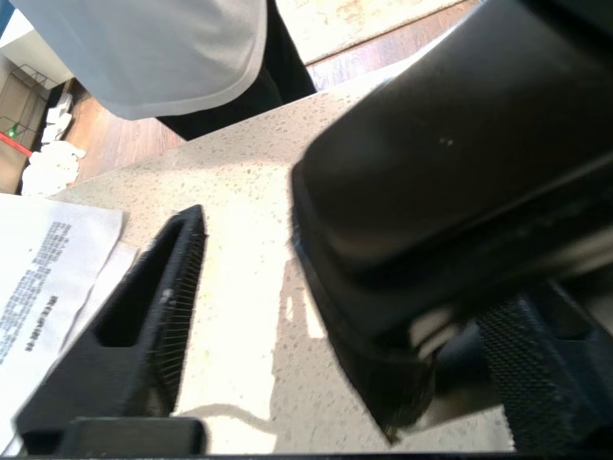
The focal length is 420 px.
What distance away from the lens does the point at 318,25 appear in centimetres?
179.0

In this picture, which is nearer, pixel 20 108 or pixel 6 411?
pixel 6 411

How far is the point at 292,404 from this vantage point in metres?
0.229

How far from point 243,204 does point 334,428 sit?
0.567 feet

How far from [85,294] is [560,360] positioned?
0.346m

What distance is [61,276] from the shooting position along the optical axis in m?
0.356

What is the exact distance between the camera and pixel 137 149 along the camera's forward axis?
1925 millimetres

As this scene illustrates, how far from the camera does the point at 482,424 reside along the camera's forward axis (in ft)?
0.626

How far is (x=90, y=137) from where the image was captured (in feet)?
7.133

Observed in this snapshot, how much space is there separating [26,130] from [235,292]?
2543 mm

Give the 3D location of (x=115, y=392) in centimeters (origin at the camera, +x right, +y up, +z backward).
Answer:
(-3.3, -2.8, -6.9)

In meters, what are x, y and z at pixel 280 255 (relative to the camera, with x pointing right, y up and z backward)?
(-0.018, -0.018, -0.280)

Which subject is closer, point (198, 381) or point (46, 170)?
point (198, 381)

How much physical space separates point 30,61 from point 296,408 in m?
2.766

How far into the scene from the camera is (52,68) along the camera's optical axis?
7.508 ft

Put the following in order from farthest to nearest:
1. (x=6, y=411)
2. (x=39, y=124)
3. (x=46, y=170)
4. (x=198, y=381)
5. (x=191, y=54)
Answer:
(x=39, y=124), (x=46, y=170), (x=191, y=54), (x=6, y=411), (x=198, y=381)

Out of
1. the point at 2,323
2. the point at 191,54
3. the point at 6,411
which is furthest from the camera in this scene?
the point at 191,54

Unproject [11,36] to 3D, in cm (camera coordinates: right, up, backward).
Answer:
(-160.9, 105.2, -217.9)

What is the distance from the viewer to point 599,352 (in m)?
0.077

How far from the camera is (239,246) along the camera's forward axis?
298 mm

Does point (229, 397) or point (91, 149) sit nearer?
point (229, 397)

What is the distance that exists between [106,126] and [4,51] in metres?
0.732

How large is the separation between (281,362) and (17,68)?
9.188ft
